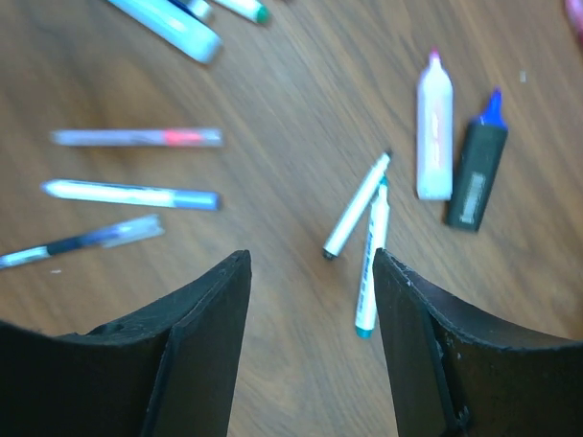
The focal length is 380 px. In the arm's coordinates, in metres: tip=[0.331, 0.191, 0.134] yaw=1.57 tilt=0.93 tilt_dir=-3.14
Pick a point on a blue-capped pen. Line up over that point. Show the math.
Blue-capped pen: at (141, 228)
Where the gripper would land: (314, 247)
Error right in the image ≈ -0.121 m
Error up in the image ≈ 0.013 m
Image right, in the arm's axes = (cos(yaw), sin(yaw)) = (cos(1.57), sin(1.57)) = (0.001, 1.000)
Image up, in the arm's axes = (-sin(yaw), cos(yaw)) = (-1.000, 0.001)
Move = error right × image right + error up × image up = -0.121 × (0.001, 1.000) + 0.013 × (-1.000, 0.001) = (-0.013, -0.121) m
New position = tip + move = (0.331, 0.191) + (-0.013, -0.121) = (0.318, 0.070) m
Distance to move = √((-0.013)² + (-0.121)²) = 0.122 m
Lined up before the move (within 0.02 m)? 0.122 ≥ 0.02, so no
